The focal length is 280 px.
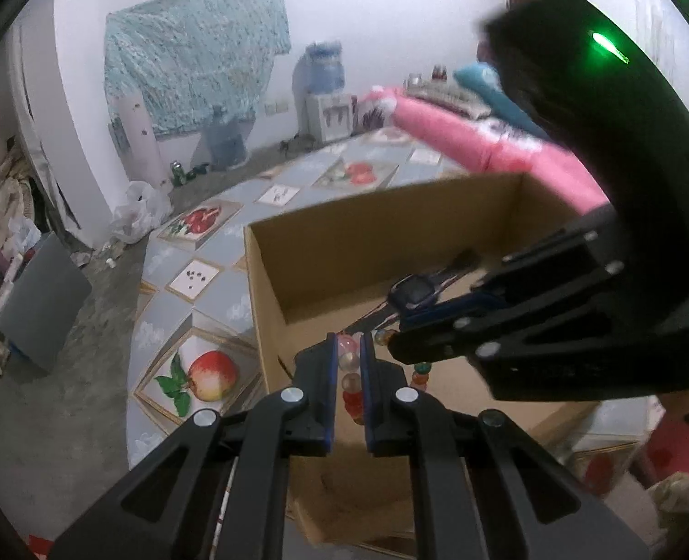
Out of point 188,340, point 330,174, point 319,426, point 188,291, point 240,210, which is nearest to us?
point 319,426

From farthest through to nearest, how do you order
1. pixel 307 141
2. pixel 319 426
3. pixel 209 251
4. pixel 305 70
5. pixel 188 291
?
pixel 307 141, pixel 305 70, pixel 209 251, pixel 188 291, pixel 319 426

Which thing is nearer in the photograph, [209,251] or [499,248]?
[499,248]

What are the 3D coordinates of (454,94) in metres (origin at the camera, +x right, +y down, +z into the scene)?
(0.319, -0.538, 0.635)

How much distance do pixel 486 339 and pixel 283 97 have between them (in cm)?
216.4

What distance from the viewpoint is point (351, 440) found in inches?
7.82

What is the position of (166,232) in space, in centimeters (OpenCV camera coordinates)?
(-31.7, -8.2, 42.2)

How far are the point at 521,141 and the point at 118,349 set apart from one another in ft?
4.985

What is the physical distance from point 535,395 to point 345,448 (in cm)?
17.4

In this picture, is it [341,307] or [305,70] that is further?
[305,70]

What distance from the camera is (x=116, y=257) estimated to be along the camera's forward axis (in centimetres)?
119.4

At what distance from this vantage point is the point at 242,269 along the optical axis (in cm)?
34.6

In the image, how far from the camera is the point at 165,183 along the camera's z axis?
159.4cm

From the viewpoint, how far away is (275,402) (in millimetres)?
76

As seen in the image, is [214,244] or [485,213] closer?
[485,213]

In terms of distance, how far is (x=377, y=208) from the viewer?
23.6cm

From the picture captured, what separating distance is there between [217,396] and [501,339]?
246 mm

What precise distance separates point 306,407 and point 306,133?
7.467 feet

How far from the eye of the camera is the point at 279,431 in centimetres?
6.5

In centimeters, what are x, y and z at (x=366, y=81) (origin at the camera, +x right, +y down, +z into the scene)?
(16.1, -150.3, 173.7)

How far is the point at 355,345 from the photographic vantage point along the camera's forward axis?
0.426 feet

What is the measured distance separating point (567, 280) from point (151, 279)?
0.462 m

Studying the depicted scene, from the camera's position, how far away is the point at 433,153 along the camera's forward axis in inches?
20.71
